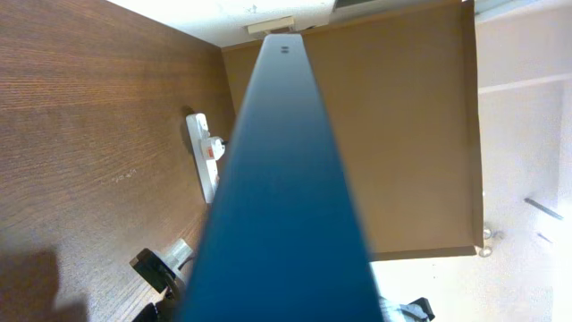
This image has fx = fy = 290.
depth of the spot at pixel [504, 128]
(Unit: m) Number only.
2.502

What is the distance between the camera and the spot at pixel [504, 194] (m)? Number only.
2.656

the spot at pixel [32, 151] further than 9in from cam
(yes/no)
Yes

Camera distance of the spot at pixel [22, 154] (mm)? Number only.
274

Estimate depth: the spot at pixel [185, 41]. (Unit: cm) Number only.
68.6

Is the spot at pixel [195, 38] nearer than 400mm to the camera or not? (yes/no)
No

